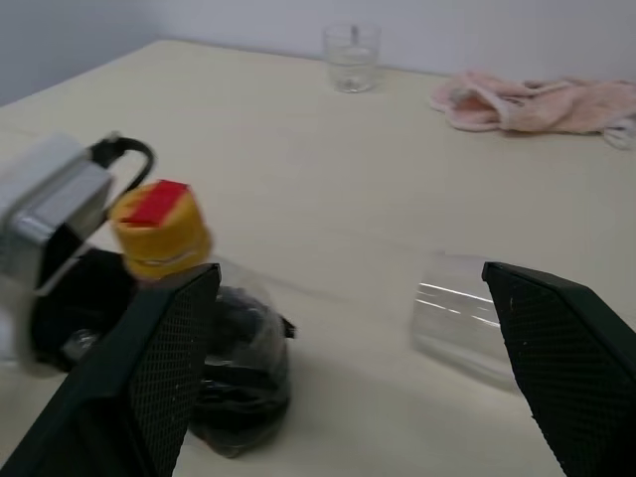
Question: Please compare the spot at pixel (125,201) and the spot at pixel (149,397) and say which is nearer to the camera.
Answer: The spot at pixel (149,397).

Question: Checking: how far is the spot at pixel (113,344) from my camera right now? Roughly is fine.
Answer: About 0.06 m.

Question: Estimate how far from the lens the spot at pixel (474,84) is. Roughly is fine.
Answer: About 0.53 m.

Question: What's the distance to the spot at pixel (600,428) from the camera position? Roughly is fine.
Answer: About 0.06 m.

Question: Where along the depth axis is the spot at pixel (366,97), counting from the camera? Roughly is fine.
Answer: About 0.57 m.

Question: How much distance separates the camera from the spot at pixel (134,219)? Roughly is fine.
Answer: About 0.13 m.

